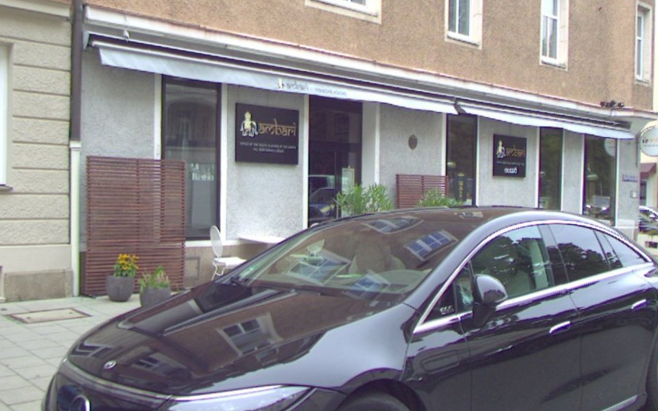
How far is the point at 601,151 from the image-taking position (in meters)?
21.6

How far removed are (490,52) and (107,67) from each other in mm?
9492

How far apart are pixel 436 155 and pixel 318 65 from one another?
12.2 feet

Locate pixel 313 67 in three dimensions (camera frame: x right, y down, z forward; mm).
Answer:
(-284, -2315, 12524)

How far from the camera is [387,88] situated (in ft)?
44.3

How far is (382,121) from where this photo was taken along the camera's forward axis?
13.9 m

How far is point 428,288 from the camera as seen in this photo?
20.2 ft

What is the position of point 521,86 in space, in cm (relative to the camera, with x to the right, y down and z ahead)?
(433, -262, 1705)

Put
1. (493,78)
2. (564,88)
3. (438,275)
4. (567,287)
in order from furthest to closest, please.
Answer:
(564,88), (493,78), (438,275), (567,287)

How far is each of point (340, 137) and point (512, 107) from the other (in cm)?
420

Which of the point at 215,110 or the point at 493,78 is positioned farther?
the point at 493,78

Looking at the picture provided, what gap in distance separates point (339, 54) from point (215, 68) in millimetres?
2859

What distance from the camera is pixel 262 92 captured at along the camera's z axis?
1169cm

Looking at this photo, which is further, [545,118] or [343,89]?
[545,118]

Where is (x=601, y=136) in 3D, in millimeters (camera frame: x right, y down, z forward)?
(7701, -1914, 21646)

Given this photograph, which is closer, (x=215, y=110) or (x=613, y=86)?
(x=215, y=110)

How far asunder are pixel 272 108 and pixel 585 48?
35.7 ft

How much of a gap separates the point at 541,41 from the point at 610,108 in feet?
12.1

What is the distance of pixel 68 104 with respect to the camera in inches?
362

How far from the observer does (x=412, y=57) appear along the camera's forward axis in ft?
47.5

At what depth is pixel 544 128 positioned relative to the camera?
59.4 ft

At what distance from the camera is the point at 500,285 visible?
15.6 feet

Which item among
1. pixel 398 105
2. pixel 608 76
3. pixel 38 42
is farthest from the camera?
pixel 608 76
